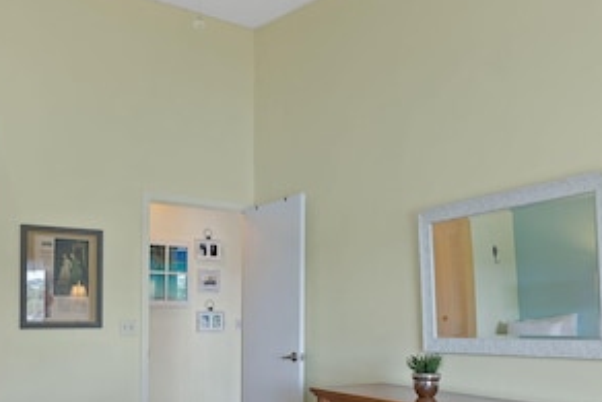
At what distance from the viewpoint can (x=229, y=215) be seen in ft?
20.3

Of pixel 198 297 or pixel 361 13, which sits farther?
pixel 198 297

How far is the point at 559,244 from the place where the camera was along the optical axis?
2783mm

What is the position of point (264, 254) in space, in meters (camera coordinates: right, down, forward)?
(-0.26, 0.40, 4.60)

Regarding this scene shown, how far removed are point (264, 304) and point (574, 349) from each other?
2340mm

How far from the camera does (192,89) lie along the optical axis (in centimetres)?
472

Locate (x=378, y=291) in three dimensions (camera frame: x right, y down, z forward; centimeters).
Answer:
(45, 54, 374)

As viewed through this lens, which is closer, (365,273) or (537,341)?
(537,341)

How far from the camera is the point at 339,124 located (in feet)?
13.8

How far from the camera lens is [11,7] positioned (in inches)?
161

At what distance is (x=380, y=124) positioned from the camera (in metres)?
3.89

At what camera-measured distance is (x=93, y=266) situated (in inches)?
163

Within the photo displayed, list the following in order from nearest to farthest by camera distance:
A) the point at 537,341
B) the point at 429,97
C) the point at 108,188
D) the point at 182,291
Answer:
the point at 537,341
the point at 429,97
the point at 108,188
the point at 182,291

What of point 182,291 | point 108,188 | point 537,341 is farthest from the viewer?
point 182,291

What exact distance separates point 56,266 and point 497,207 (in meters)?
2.66

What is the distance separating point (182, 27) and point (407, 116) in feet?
6.22

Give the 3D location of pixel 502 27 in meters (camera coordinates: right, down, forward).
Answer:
(0.96, -0.81, 3.26)

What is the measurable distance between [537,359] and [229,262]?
3.72 meters

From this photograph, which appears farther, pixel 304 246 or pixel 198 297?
pixel 198 297

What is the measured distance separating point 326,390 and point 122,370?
5.22 ft

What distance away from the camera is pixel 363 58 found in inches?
160

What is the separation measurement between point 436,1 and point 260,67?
5.51 feet

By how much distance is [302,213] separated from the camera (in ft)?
14.1
